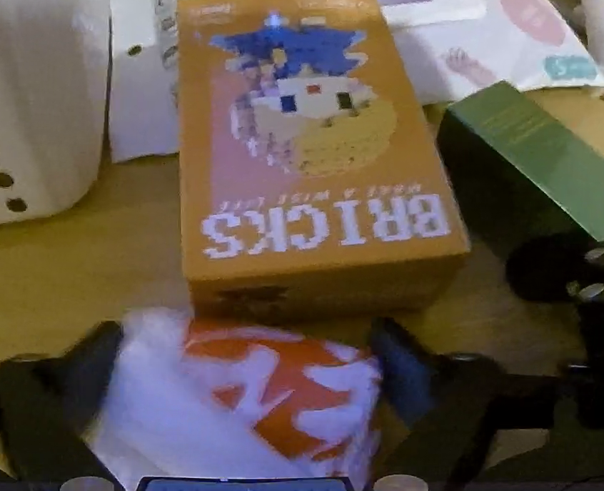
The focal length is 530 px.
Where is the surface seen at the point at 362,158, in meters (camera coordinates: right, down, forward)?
(0.017, -0.024, 0.146)

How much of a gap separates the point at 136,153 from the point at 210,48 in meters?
0.06

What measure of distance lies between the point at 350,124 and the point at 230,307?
2.45 inches

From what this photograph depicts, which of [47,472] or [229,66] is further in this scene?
[229,66]

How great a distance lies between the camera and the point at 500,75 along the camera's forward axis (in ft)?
0.75

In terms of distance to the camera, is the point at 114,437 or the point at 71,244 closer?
the point at 114,437

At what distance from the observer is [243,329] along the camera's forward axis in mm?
134

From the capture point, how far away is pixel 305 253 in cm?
13.2

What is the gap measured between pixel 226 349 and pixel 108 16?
195mm

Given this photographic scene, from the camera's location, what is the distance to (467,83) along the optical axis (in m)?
0.22

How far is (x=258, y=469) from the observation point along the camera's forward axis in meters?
0.11

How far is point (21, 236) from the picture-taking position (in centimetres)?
17.9

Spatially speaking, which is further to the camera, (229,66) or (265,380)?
(229,66)

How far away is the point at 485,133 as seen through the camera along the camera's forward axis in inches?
6.37

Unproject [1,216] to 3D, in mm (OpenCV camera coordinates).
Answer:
(-107, -9, 170)

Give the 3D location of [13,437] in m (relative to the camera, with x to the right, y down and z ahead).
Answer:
(-0.043, 0.030, 0.069)

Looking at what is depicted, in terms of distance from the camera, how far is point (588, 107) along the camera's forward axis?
9.53 inches

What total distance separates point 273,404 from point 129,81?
0.558 ft

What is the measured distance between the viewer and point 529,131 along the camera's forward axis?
0.16 metres

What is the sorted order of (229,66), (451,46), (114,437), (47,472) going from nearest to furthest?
(47,472), (114,437), (229,66), (451,46)

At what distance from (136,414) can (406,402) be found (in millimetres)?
59

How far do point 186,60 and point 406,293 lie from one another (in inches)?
3.88

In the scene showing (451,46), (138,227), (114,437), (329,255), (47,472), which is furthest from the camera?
(451,46)
